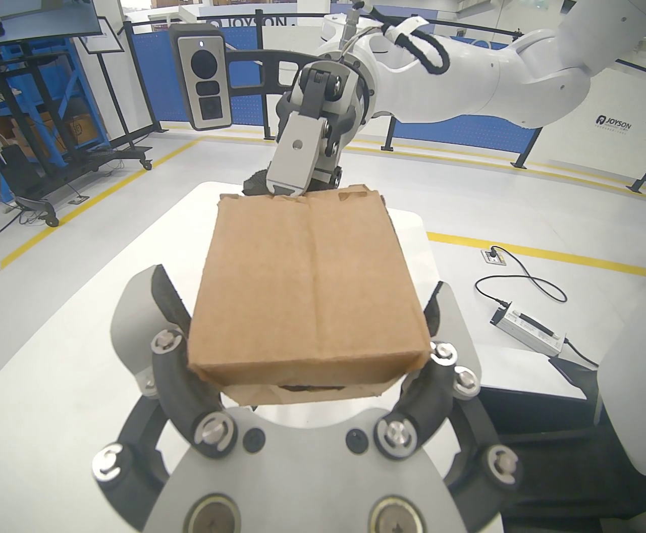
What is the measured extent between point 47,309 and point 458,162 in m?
3.508

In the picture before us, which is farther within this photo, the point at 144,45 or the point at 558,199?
the point at 144,45

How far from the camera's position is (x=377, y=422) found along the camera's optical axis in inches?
2.42

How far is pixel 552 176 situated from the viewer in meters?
2.362

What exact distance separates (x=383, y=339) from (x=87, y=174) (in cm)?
305.9

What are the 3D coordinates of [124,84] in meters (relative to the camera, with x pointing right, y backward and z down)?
(-2.094, -2.552, -2.129)

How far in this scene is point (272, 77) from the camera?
205 mm

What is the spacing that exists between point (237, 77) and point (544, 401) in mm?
3417

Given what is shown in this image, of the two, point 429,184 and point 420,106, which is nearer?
point 420,106

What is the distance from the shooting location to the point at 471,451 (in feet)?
0.220

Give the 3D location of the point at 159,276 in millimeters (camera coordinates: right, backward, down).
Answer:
(-63, -101, 2)

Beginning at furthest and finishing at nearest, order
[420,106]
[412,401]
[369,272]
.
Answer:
[420,106] → [369,272] → [412,401]

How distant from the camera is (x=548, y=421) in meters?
0.511

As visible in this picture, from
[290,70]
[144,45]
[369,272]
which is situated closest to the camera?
[369,272]

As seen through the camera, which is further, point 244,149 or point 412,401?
point 244,149

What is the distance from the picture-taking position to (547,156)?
257.2 centimetres

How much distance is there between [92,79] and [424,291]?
349.5 centimetres

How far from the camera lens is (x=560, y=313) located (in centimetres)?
113.1

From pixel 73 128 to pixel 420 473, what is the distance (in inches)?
133.43

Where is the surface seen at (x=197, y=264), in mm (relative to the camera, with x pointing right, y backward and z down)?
(-199, -429, -13)

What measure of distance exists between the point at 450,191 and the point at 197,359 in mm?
2483

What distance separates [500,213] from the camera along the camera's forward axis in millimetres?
1821

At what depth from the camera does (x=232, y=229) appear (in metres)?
0.103
